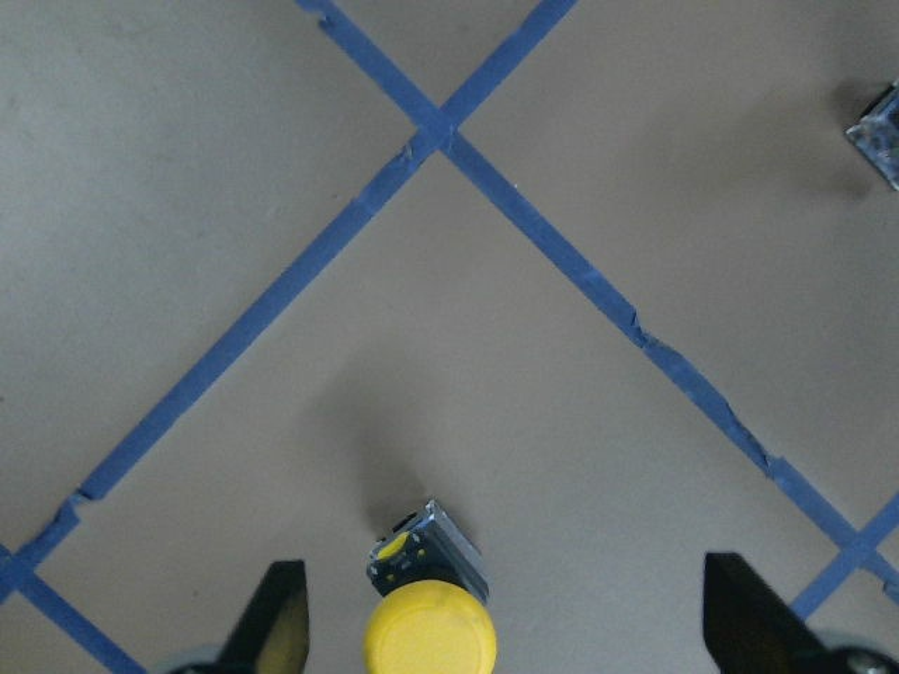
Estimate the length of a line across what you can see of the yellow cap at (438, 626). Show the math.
Actual span ≈ 3.6 cm
Edge pixels: (368, 626), (493, 626)
Apparent span = 493 - 368 = 125 px
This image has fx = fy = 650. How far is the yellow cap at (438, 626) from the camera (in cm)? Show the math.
Distance = focal length * actual span / apparent span = 650 * 3.6 / 125 = 18.7 cm
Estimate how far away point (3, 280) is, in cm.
25.0
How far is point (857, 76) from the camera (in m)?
0.25
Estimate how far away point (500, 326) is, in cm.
25.5
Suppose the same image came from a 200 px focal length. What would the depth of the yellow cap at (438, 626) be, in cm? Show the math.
Distance = focal length * actual span / apparent span = 200 * 3.6 / 125 = 5.8 cm
